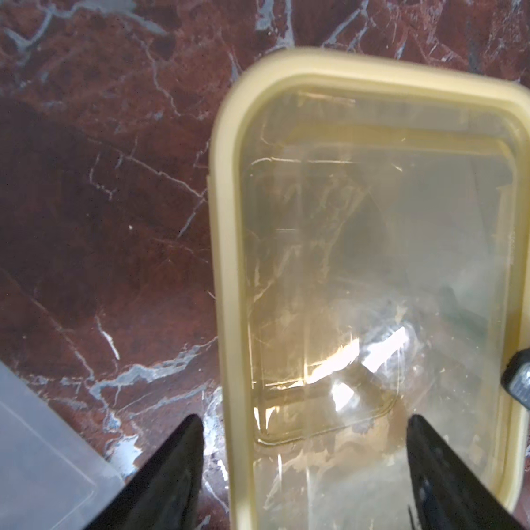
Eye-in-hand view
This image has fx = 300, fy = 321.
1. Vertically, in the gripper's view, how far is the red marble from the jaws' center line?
8.7 cm up
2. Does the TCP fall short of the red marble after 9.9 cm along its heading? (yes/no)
no
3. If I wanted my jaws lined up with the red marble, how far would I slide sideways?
9.6 cm left
